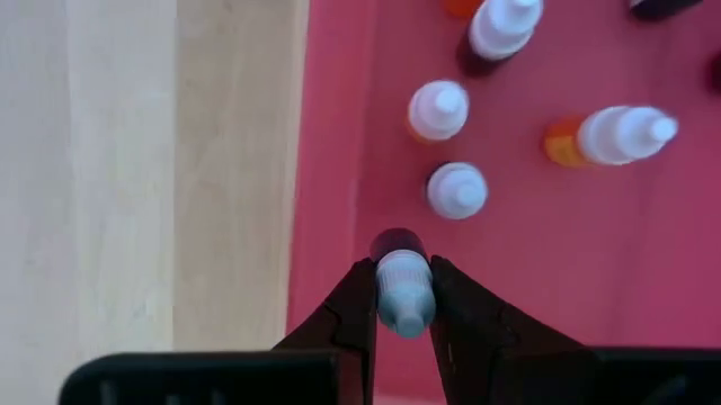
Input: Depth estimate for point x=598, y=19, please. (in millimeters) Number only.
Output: 135
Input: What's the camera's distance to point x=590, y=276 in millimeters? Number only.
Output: 148
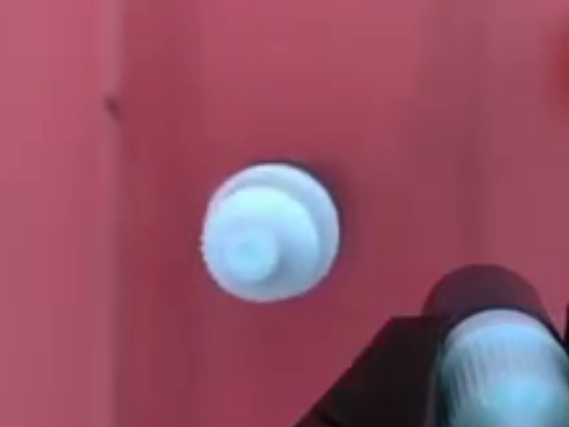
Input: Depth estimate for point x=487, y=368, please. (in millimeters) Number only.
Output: 90
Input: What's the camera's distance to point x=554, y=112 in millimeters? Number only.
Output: 140
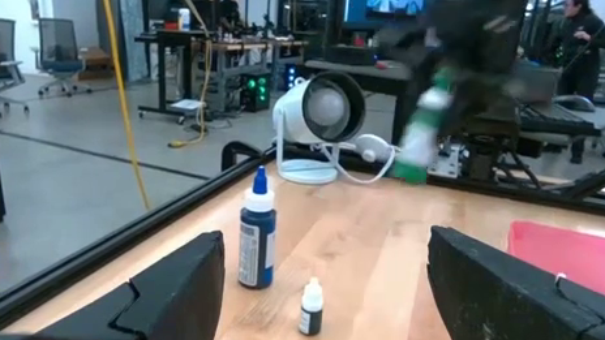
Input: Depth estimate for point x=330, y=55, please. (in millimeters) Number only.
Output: 1167
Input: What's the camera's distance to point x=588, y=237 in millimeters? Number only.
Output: 554
